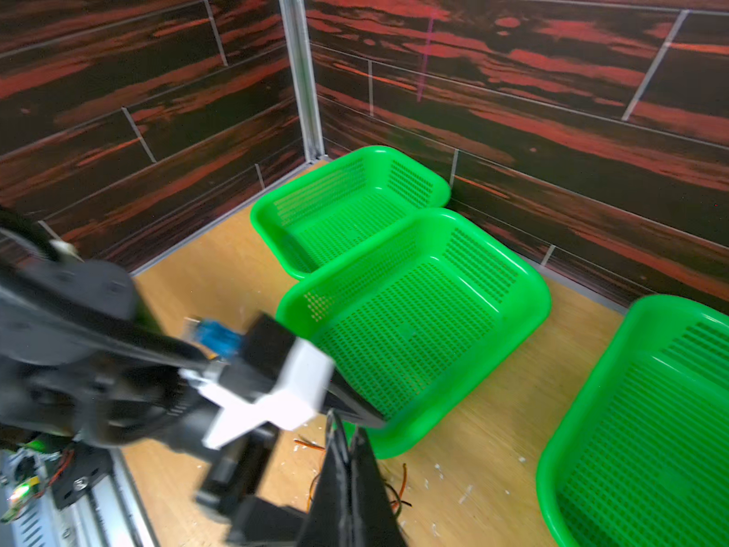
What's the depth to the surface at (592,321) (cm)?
Roughly 55.3 cm.
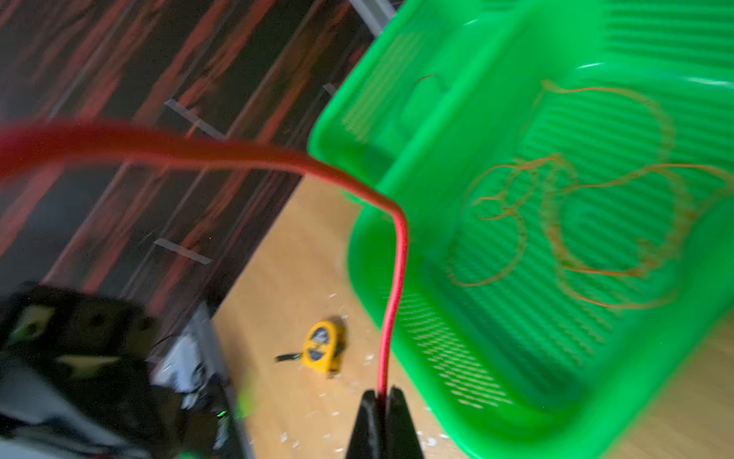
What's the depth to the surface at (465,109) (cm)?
Roughly 34.2 cm.
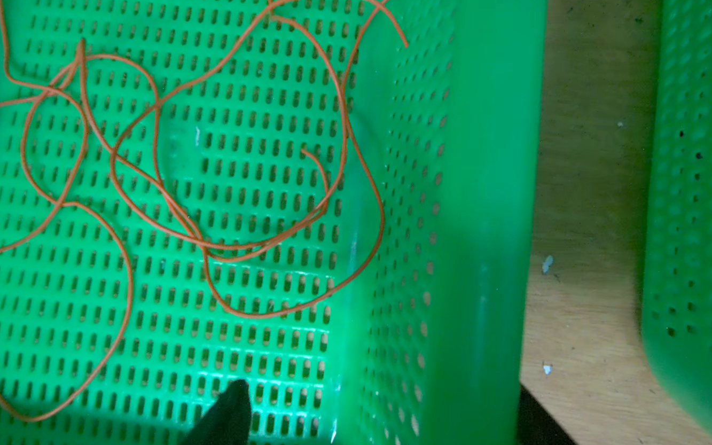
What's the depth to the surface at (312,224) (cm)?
Roughly 16.7 cm.
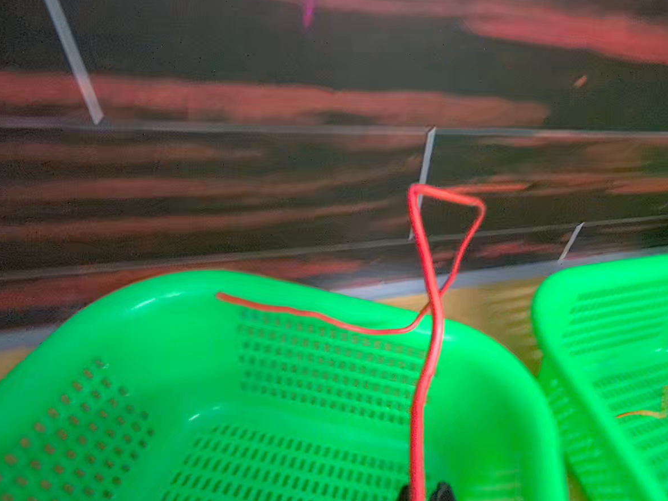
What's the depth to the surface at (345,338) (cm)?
Roughly 25.5 cm.
